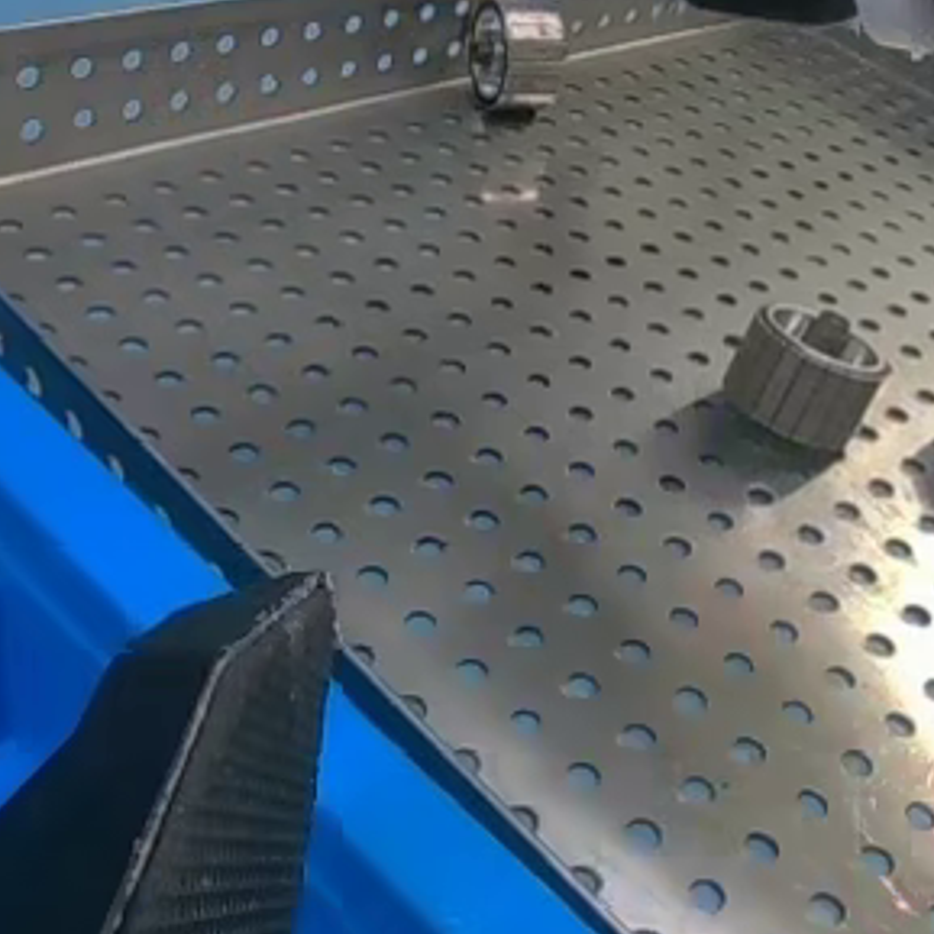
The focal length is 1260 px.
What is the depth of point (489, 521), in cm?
27.0
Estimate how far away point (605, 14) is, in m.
0.466
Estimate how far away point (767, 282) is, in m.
0.371
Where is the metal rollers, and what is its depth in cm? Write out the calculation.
Pixel: (806, 373)
Edges: (740, 342), (867, 406)
Apparent size = sqrt((867 - 740)**2 + (406 - 342)**2) = 142 px
Real size ~ 3.4 cm
Depth = focal length * real size / apparent size = 1260 * 3.4 / 142 = 30.2 cm
